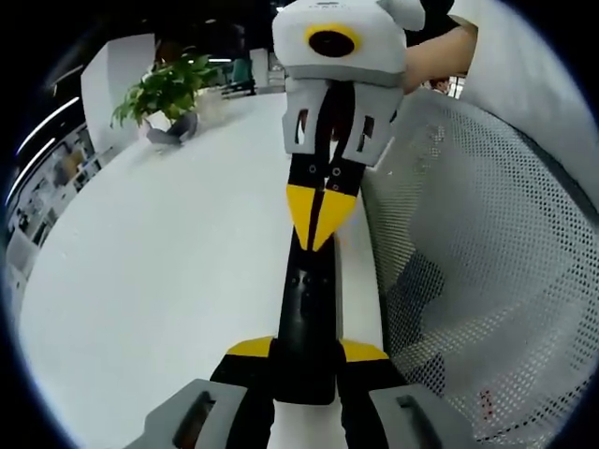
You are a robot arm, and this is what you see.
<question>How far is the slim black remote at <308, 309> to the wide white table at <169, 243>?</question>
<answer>17.4 cm.</answer>
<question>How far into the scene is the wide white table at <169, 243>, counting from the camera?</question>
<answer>18.5 cm.</answer>
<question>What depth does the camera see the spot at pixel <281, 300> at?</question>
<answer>14.7 cm.</answer>
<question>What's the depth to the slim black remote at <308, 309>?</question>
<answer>13.0 cm.</answer>
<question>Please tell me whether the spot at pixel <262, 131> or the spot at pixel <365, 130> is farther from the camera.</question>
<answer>The spot at pixel <262, 131>.</answer>
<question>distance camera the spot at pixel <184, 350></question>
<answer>11.3 cm.</answer>
